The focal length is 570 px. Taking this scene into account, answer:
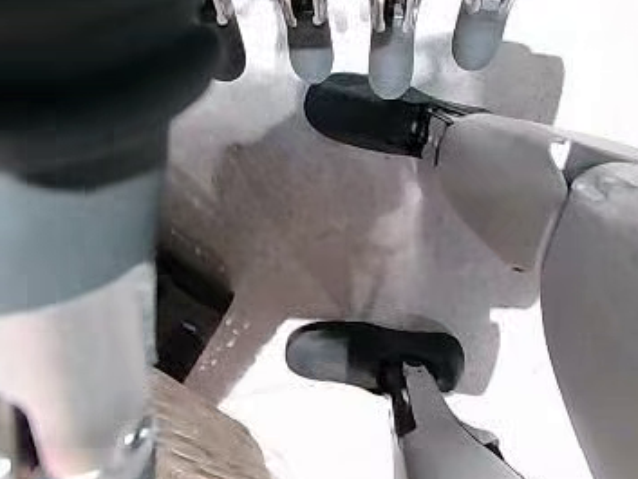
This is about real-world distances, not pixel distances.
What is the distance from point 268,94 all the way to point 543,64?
0.263m

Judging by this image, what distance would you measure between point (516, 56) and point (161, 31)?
1.772 feet

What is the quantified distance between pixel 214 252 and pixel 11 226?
1.732 ft

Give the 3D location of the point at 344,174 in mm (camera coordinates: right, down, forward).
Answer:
(25, -65, 560)

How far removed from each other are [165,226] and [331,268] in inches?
6.81

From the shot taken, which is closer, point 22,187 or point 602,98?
point 22,187

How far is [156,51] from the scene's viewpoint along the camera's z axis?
0.195ft

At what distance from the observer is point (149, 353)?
0.080 m

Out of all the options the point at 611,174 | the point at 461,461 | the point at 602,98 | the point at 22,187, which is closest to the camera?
the point at 22,187

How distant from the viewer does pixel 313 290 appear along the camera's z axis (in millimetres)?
592

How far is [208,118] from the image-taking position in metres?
0.545

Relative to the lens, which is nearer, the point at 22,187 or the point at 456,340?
the point at 22,187

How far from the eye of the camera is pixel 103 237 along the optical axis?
0.208 feet

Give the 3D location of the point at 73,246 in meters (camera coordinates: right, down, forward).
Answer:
(-0.026, 0.001, 0.060)

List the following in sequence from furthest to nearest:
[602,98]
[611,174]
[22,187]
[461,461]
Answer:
[602,98]
[461,461]
[611,174]
[22,187]

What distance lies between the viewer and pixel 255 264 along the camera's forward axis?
22.94 inches

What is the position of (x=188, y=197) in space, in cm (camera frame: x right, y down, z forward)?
(-12.9, -4.2, 56.3)

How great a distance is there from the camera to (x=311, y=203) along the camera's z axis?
0.567 meters

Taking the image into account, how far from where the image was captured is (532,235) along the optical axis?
0.711 feet

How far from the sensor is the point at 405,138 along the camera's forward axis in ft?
1.686

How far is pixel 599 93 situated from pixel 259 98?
0.326 metres

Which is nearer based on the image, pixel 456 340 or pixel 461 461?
pixel 461 461
